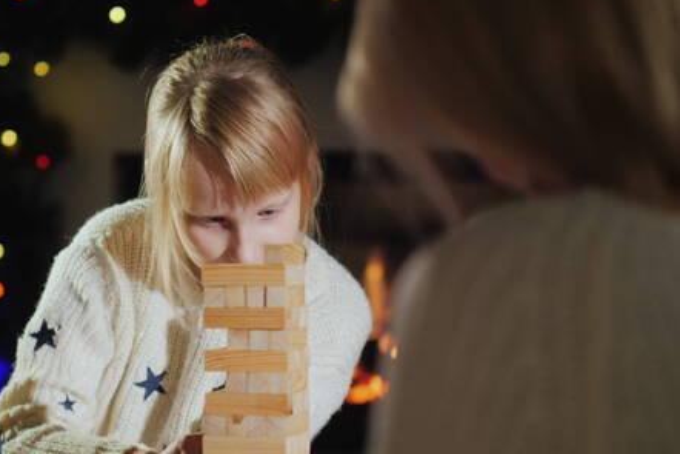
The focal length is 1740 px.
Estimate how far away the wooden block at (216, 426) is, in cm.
148.8
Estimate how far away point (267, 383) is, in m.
1.481
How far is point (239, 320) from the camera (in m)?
1.481
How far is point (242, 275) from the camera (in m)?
1.475
